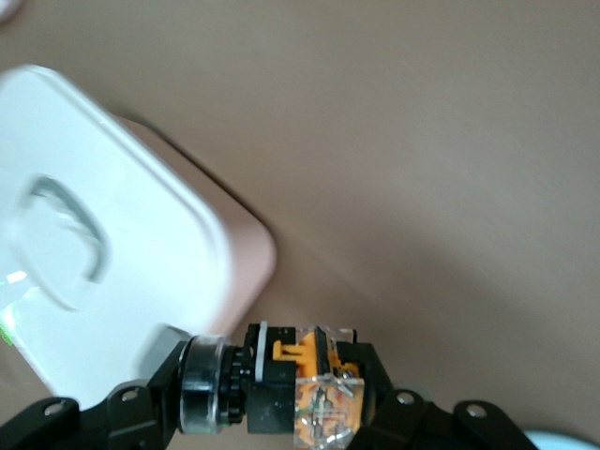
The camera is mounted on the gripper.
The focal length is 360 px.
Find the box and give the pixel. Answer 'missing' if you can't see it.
x=112, y=253

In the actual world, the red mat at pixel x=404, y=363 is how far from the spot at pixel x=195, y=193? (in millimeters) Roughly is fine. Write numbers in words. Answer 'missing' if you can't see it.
missing

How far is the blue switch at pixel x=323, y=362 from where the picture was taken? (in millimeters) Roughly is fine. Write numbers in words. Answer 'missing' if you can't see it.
missing

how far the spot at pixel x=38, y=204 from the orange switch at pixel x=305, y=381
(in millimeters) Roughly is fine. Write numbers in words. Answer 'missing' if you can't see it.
three hundred thirty-six millimetres

